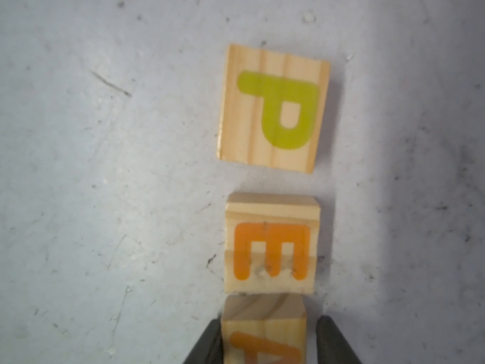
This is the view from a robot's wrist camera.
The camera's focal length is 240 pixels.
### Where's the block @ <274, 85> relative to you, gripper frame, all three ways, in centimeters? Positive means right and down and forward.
(+0.1, -8.4, +1.0)

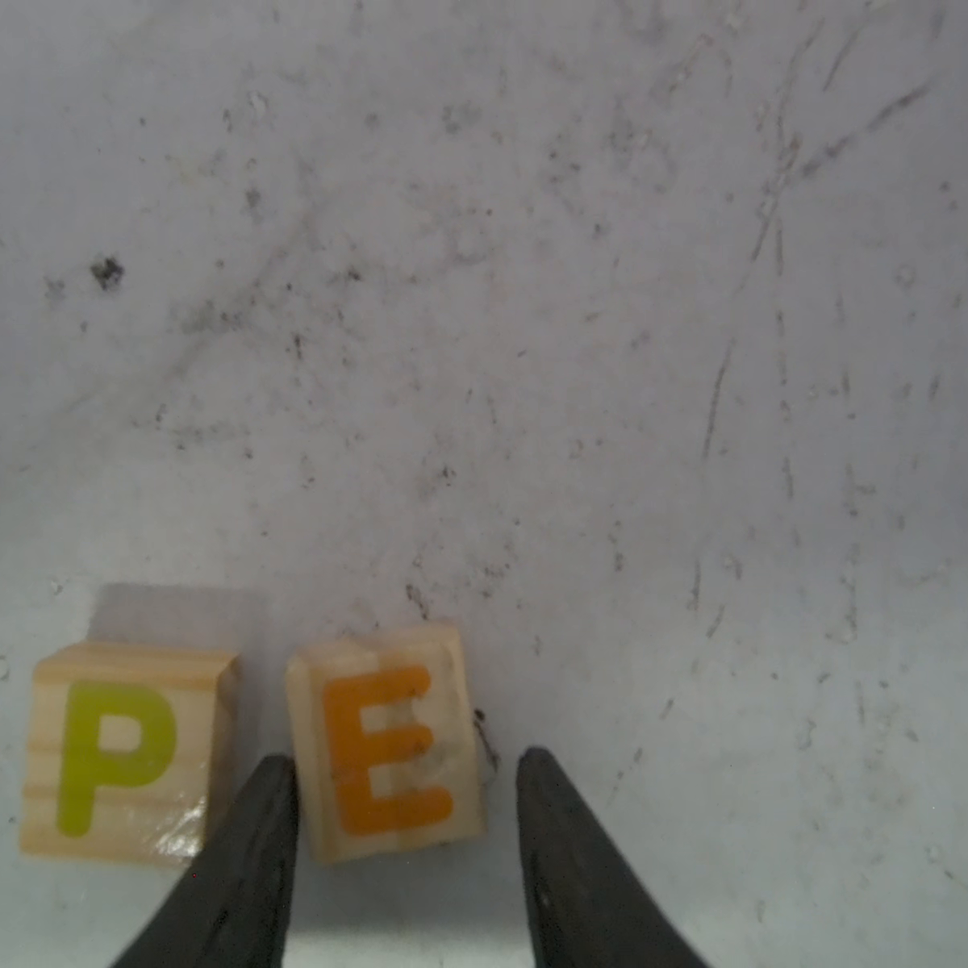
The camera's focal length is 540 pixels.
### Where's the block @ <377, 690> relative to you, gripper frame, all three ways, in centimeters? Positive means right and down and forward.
(-0.5, -1.9, +0.2)

